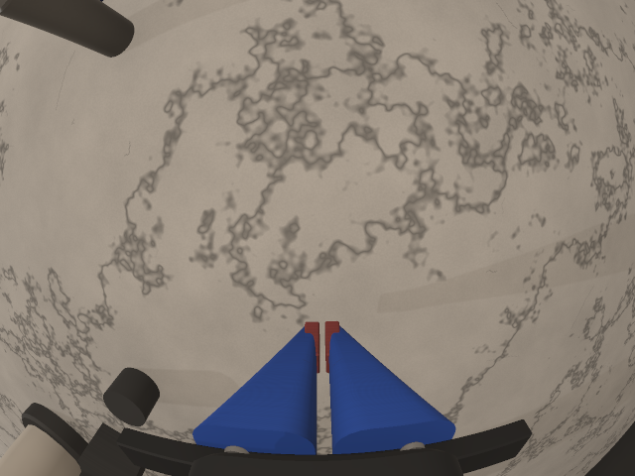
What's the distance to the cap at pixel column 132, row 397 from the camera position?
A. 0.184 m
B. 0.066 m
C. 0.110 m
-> C
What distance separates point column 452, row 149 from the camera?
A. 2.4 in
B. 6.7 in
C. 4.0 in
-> C
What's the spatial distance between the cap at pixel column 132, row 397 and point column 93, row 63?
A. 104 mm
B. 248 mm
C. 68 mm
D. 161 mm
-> D
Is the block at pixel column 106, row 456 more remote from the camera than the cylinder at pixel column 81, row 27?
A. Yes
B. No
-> A
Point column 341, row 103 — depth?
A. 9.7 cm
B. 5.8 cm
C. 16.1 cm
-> A
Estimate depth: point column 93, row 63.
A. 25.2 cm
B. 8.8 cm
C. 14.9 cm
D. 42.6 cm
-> B
